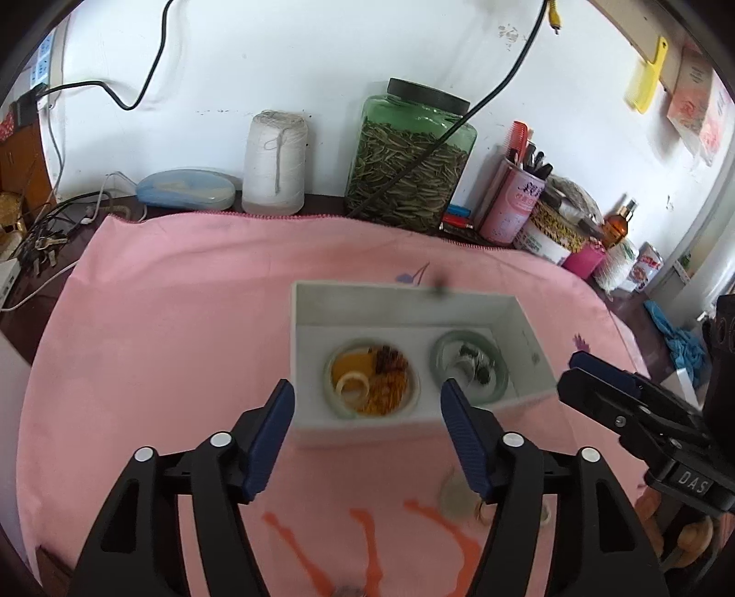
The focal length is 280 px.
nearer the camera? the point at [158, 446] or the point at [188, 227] point at [158, 446]
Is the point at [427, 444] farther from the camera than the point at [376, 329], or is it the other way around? point at [376, 329]
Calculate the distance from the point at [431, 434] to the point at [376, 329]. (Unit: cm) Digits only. 9.2
